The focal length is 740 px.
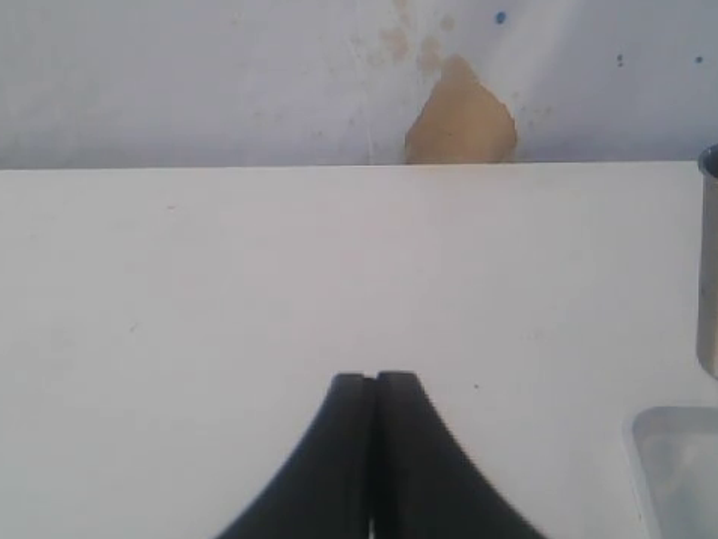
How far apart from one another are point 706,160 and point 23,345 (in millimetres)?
427

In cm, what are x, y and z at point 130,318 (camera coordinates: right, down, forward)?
(-15.6, 3.3, 51.1)

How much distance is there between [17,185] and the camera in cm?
72.9

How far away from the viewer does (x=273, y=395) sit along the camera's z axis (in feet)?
1.425

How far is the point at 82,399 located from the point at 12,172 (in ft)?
1.369

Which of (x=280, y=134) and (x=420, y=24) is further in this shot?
(x=280, y=134)

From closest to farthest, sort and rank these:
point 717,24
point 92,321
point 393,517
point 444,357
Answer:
point 393,517 → point 444,357 → point 92,321 → point 717,24

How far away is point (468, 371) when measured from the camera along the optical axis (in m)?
0.447

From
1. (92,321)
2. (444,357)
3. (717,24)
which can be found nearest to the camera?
(444,357)

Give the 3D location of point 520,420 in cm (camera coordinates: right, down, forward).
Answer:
(8.7, 8.1, 40.9)

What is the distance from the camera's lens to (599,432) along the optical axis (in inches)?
15.68

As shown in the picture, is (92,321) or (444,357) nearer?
(444,357)

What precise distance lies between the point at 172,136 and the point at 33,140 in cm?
14.6

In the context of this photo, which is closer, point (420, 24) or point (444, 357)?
point (444, 357)

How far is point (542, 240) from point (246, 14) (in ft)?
1.155

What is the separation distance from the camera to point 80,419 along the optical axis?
424 mm

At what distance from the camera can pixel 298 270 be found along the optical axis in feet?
1.840

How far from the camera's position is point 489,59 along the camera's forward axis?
702mm

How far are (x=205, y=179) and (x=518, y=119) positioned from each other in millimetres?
316

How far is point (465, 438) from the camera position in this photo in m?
0.398

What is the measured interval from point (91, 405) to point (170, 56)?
406mm

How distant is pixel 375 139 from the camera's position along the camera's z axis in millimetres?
750

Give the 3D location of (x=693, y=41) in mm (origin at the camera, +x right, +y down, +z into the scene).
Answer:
(310, -212, 679)
